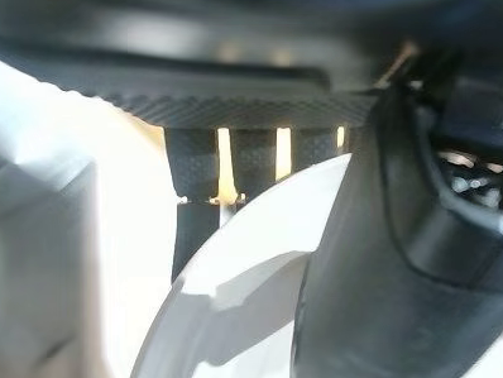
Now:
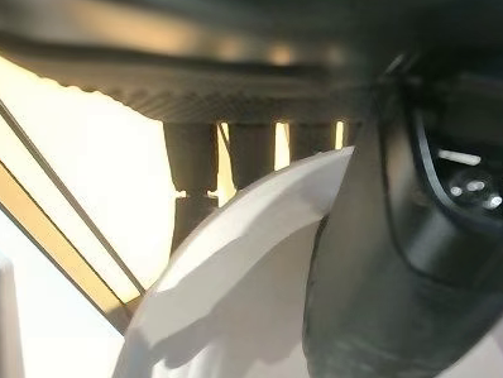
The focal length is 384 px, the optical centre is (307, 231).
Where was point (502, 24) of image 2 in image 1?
on the gripper
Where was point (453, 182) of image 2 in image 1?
on the gripper
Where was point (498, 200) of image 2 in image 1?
on the gripper
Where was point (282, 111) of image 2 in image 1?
on the gripper
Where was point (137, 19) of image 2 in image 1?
on the gripper
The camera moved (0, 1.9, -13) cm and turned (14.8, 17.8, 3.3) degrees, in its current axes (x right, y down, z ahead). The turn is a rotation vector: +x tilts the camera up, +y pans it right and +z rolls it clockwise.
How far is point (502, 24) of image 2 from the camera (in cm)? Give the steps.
Match in image 1: it moves with the camera, so can't triangulate
Depth by eye ≈ 5.1 cm
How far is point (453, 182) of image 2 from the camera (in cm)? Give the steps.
Match in image 1: it moves with the camera, so can't triangulate
Depth by eye ≈ 5.5 cm
